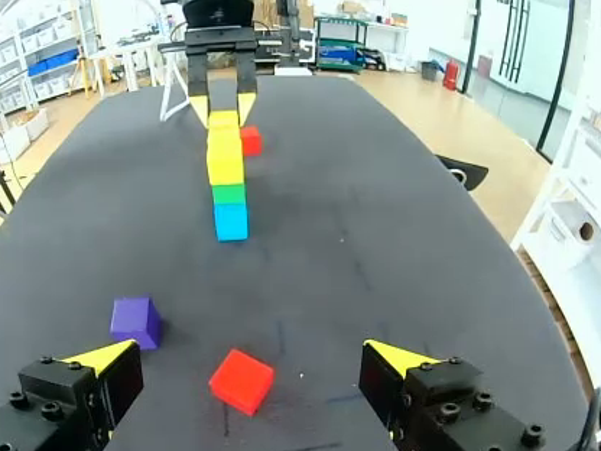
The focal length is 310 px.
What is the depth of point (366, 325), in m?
0.229
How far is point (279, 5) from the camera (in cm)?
207.4
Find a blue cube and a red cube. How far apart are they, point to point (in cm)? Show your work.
Blue cube: at (231, 226), depth ≈ 29.1 cm
Red cube: at (241, 382), depth ≈ 17.2 cm
Gap in the image plane ≈ 10.1 cm
Depth gap = 29.1 - 17.2 = 11.9 cm
Total distance = √(gap in the image plane² + depth gap²) = √(10.1² + 11.9²) = 15.6 cm
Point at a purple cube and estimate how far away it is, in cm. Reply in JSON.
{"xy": [135, 320], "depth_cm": 20.2}
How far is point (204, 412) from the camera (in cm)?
18.3
